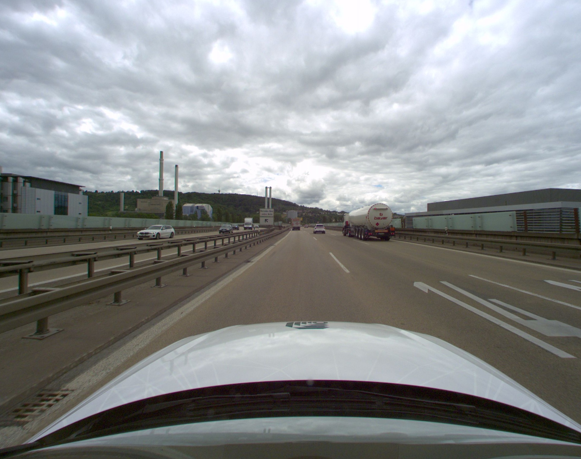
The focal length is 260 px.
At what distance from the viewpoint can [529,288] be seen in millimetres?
5749

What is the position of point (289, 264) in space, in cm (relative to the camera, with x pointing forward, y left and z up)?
(1010, -1, -134)

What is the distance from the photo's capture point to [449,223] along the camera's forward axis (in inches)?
725

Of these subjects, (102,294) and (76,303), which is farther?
(102,294)

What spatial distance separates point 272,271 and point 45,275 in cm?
601

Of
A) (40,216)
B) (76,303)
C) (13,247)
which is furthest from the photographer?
(40,216)

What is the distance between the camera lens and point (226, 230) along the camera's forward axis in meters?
42.8

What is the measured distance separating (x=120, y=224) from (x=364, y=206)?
1010 inches

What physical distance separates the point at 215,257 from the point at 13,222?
1699 cm

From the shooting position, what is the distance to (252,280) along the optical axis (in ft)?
23.5

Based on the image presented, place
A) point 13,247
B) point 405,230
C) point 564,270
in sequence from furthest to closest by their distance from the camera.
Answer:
point 405,230, point 13,247, point 564,270

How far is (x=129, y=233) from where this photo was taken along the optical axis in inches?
1072

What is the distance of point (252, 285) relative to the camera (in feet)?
22.1

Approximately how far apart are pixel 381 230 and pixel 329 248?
23.9 feet

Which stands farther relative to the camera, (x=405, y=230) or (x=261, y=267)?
(x=405, y=230)

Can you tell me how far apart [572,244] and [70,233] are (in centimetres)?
3086

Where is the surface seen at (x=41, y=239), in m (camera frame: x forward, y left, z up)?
(18.24, 16.69, -0.66)

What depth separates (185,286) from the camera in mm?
6300

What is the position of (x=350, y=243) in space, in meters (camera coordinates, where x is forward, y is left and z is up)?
(19.96, -4.73, -1.06)

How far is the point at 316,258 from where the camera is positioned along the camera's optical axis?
11590 millimetres

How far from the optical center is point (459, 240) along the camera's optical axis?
15133mm

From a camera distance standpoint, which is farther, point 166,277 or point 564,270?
point 564,270

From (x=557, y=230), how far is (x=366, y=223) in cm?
1378
